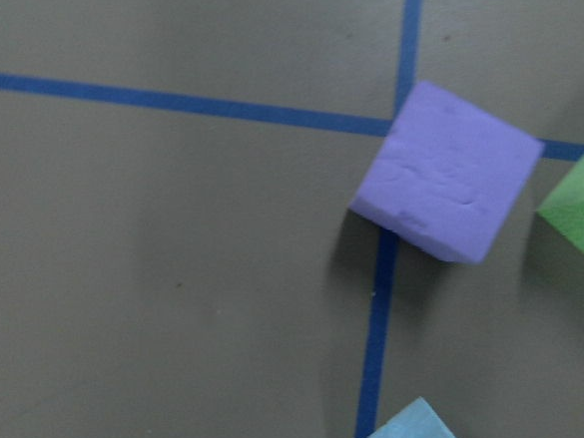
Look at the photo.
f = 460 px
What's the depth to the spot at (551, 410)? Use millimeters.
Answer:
Its depth is about 230 millimeters.
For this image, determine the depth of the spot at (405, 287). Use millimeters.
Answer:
Maybe 240 millimeters.
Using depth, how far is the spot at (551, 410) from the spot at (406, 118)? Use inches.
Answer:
Estimated: 6.6 inches.
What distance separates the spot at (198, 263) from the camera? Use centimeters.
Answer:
I'd estimate 24.7 centimeters.
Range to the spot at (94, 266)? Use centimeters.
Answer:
Depth: 24.9 centimeters.
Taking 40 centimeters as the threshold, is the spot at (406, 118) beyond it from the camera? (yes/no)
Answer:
No.
